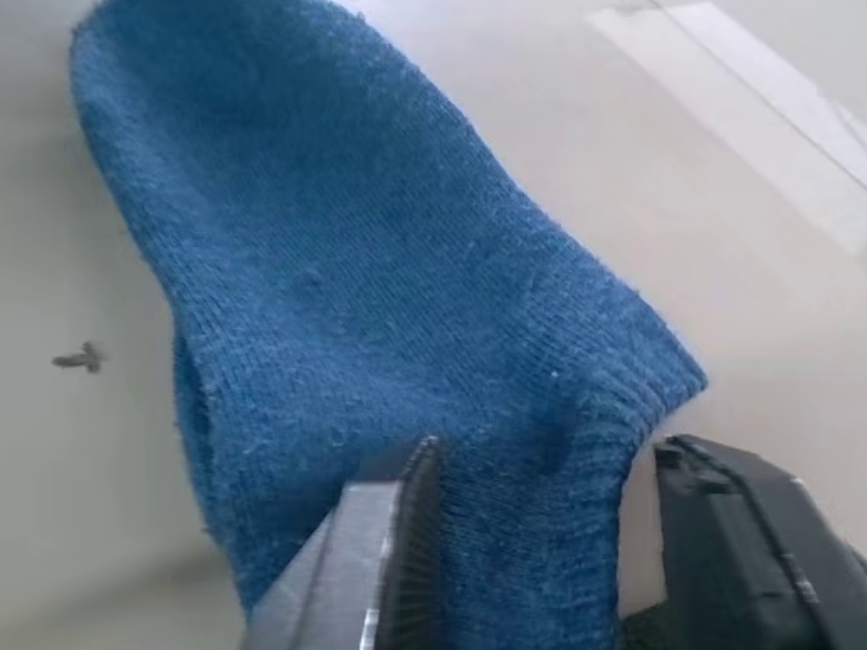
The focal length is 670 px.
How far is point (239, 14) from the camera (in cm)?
14.4
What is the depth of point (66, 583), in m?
0.101
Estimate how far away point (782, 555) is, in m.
0.067
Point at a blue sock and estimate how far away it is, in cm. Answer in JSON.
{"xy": [372, 293], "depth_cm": 12.2}
